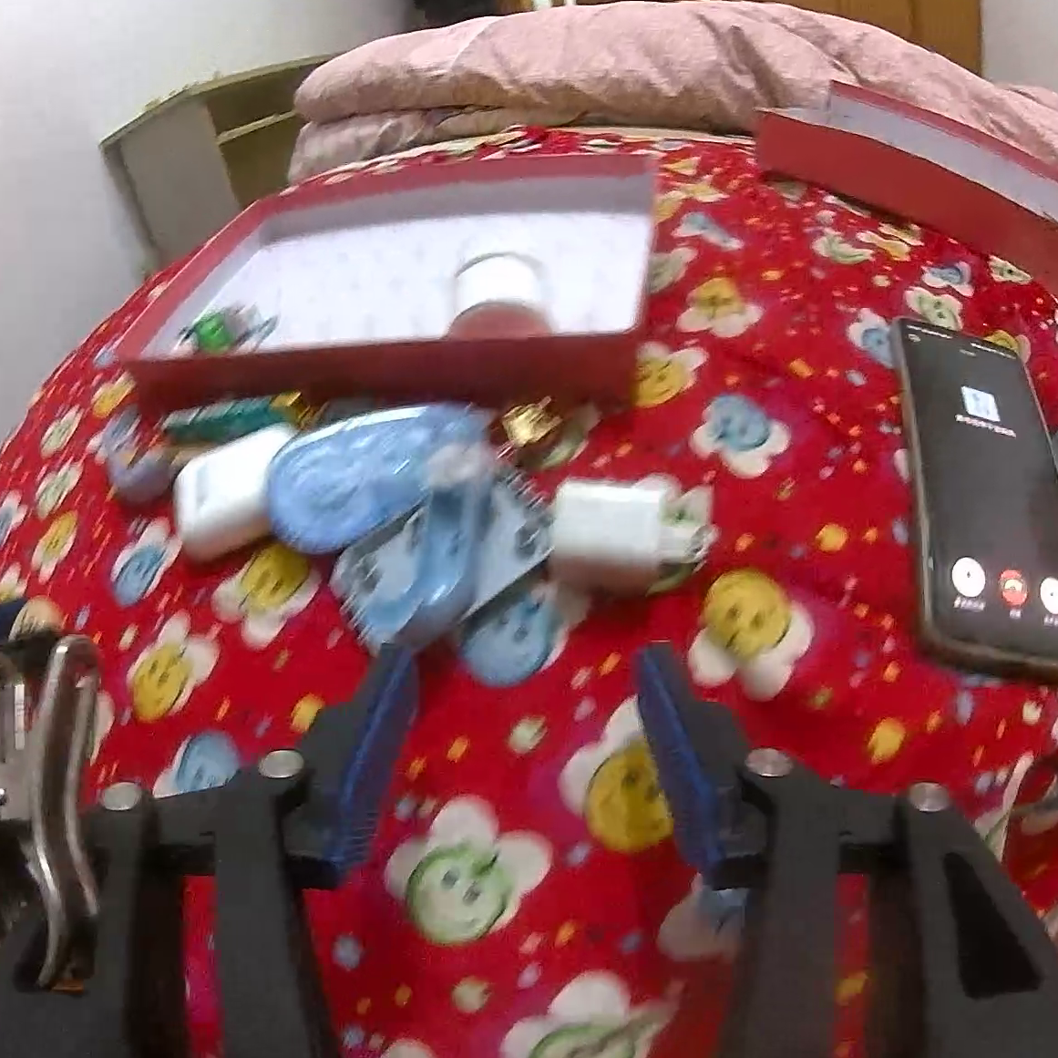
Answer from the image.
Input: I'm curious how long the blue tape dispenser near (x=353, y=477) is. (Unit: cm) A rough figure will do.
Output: 8 cm.
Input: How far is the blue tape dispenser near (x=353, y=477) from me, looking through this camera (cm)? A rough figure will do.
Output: 18 cm.
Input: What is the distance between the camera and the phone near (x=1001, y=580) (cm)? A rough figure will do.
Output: 13 cm.
